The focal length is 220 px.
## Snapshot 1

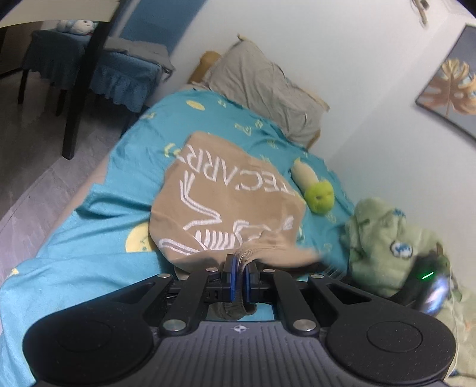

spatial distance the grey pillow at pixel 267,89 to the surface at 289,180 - 22.7 inches.
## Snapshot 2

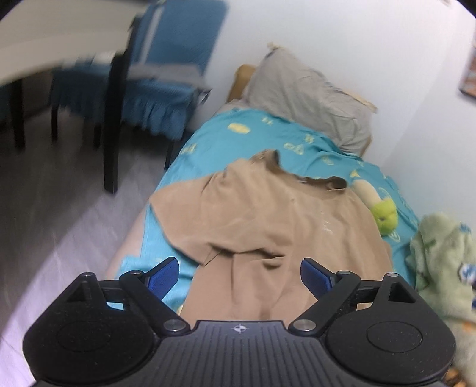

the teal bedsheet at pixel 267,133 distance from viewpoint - 29.1 inches.
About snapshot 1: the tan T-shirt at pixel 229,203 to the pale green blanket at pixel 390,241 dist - 17.6 inches.
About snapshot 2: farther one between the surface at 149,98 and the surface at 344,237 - The surface at 149,98.
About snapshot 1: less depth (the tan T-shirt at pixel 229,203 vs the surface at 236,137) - The tan T-shirt at pixel 229,203.
